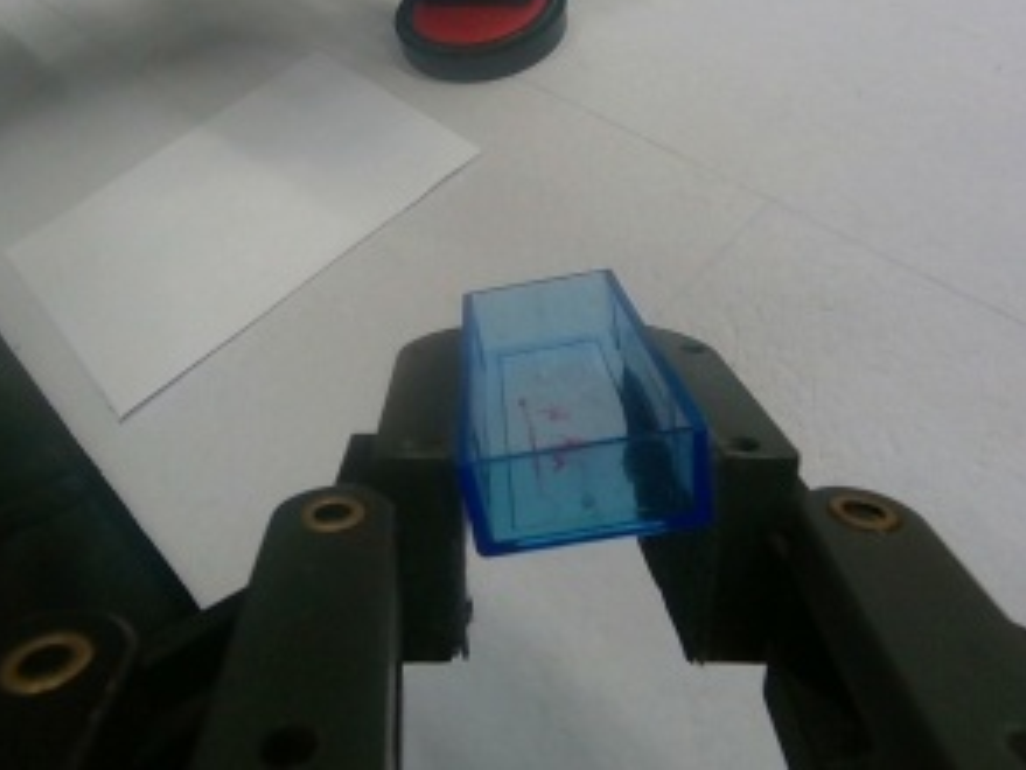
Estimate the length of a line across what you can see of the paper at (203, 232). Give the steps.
Physical size ~ 14.7 cm
Opposite edges: (64, 335), (391, 95)
Size in pixels = sqrt((391 - 64)**2 + (335 - 95)**2) = 406 px
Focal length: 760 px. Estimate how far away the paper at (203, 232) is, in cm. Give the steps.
Depth = focal length * physical size / size in pixels = 760 * 14.7 / 406 = 27.5 cm
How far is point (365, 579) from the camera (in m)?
0.063
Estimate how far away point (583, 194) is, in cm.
25.2
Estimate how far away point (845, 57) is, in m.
0.270
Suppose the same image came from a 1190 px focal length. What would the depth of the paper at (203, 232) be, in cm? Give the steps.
Depth = focal length * physical size / size in pixels = 1190 * 14.7 / 406 = 43.1 cm
